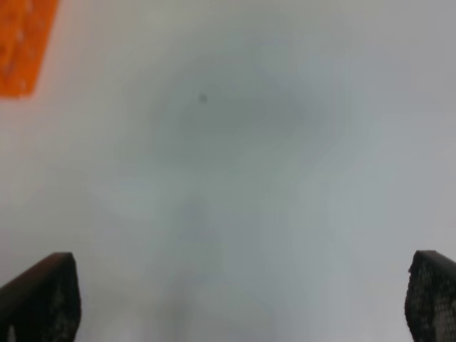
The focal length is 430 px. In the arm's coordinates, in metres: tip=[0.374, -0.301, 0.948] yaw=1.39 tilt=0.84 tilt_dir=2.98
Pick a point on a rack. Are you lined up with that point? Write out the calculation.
Rack: pixel (21, 43)
Where the gripper would land if lowered straight down: below the picture
Error right in the picture ≈ -0.189 m
Error up in the picture ≈ 0.249 m
Picture right, in the arm's axes = (cos(yaw), sin(yaw)) = (cos(1.39), sin(1.39)) = (0.180, 0.984)
Picture up, in the arm's axes = (-sin(yaw), cos(yaw)) = (-0.984, 0.180)
Move = error right × picture right + error up × picture up = -0.189 × (0.180, 0.984) + 0.249 × (-0.984, 0.180) = (-0.279, -0.141) m
Target = tip + move = (0.374, -0.301) + (-0.279, -0.141) = (0.095, -0.442) m
Length of the move = √((-0.279)² + (-0.141)²) = 0.313 m
Lined up (within 0.02 m)? 0.313 ≥ 0.02, so no
